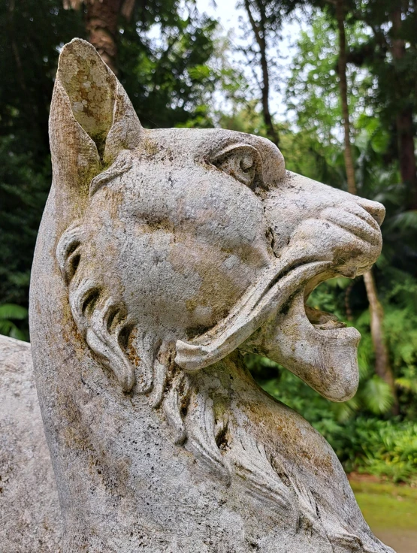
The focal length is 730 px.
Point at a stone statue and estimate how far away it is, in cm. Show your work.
Position in the image: (188, 332)
Edge pixels: (86, 43), (233, 550)
Size in pixels = √((233 - 86)² + (550 - 43)²) = 528 px
Physical size ≈ 62.0 cm
Distance from the camera = focal length × physical size / size in pixels = 730 × 62.0 / 528 = 85.7 cm
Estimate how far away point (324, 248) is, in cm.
86.6
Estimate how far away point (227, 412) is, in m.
0.86
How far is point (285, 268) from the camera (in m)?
0.86
